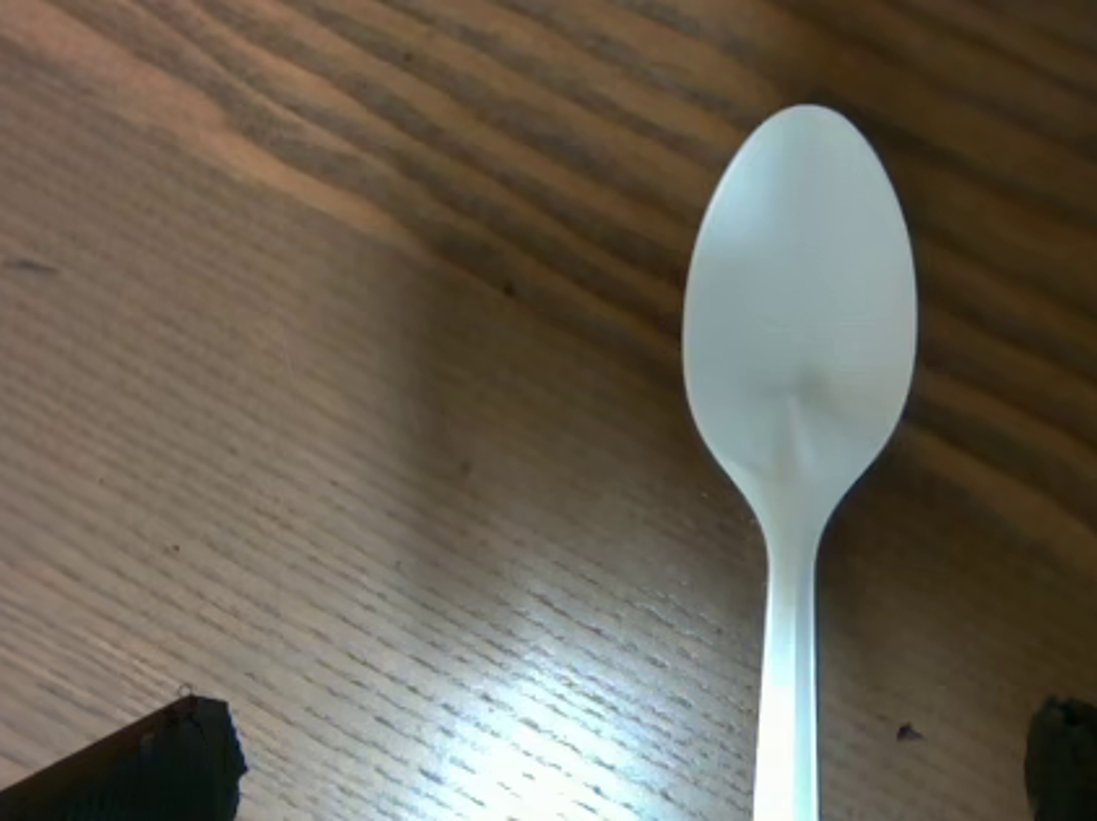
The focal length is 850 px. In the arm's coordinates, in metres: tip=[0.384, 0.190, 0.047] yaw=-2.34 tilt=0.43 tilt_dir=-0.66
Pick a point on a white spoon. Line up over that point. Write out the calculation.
White spoon: pixel (804, 276)
Where the gripper would land: (630, 627)
Offset right in the picture: about 0.028 m
Offset up in the picture: about 0.062 m
Picture right, in the arm's axes = (cos(yaw), sin(yaw)) = (cos(-2.34), sin(-2.34)) = (-0.696, -0.718)
Picture up, in the arm's axes = (-sin(yaw), cos(yaw)) = (0.718, -0.696)
Move = offset right * picture right + offset up * picture up = 0.028 * (-0.696, -0.718) + 0.062 * (0.718, -0.696) = (0.025, -0.063) m
New position = tip + move = (0.384, 0.190) + (0.025, -0.063) = (0.409, 0.127) m
Distance to move = sqrt(0.025^2 + (-0.063)^2) = 0.068 m
Lined up to begin with (within 0.02 m)? 0.068 >= 0.02, so no
